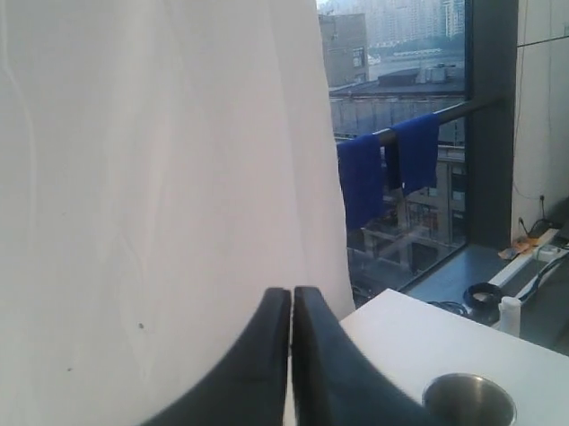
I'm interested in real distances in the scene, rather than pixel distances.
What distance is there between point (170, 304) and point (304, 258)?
0.798ft

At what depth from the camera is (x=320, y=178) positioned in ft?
2.465

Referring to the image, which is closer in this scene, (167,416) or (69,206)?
(167,416)

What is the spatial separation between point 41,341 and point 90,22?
0.373 meters

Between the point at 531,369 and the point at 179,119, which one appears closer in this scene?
the point at 179,119

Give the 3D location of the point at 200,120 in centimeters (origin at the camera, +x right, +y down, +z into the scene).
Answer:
(-11.4, -12.6, 59.5)

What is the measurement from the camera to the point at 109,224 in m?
0.554

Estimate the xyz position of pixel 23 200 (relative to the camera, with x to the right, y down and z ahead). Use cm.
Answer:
(-28.7, -1.4, 49.1)

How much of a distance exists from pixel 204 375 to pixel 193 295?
0.135 meters

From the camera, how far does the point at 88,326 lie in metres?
0.566

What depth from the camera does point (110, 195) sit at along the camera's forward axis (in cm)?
54.7

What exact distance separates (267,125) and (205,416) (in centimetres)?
62.1

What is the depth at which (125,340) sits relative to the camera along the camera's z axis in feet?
1.973

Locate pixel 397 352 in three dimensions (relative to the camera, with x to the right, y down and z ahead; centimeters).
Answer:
(18.0, 22.2, 72.2)

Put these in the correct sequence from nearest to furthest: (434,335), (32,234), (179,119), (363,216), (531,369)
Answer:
(32,234)
(179,119)
(531,369)
(434,335)
(363,216)

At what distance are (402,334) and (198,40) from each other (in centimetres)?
56.5

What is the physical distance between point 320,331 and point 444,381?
482mm

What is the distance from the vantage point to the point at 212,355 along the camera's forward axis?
2.272 ft

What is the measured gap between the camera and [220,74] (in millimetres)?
599

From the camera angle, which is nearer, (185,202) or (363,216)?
(185,202)

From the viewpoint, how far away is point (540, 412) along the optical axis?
589 millimetres

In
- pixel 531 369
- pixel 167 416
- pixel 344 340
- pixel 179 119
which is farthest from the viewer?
pixel 531 369

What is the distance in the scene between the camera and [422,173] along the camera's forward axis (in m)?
1.710
